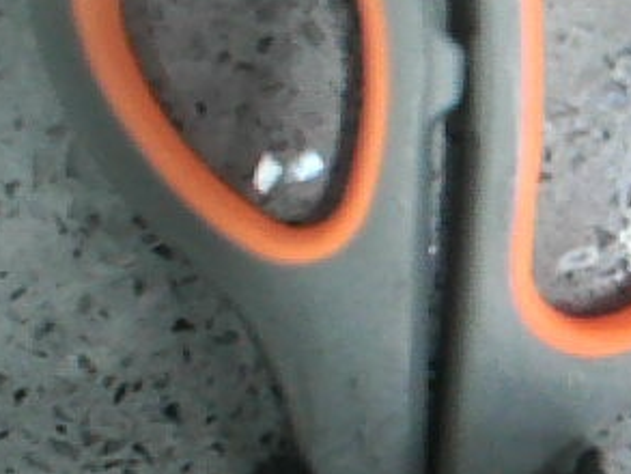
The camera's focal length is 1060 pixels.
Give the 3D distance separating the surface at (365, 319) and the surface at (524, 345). The distance is about 1.7 centimetres.
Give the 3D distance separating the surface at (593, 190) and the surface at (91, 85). The distance is about 5.6 centimetres.
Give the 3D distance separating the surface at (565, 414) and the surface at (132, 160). The distance is about 5.2 centimetres.
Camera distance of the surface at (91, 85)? Its depth is about 11.3 centimetres.
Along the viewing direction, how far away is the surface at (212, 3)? Roughly 11.9 centimetres from the viewpoint.
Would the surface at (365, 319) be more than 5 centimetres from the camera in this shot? Yep
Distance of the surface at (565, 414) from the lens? About 10.8 centimetres.
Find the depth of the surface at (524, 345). It's roughly 10.8 centimetres from the lens.
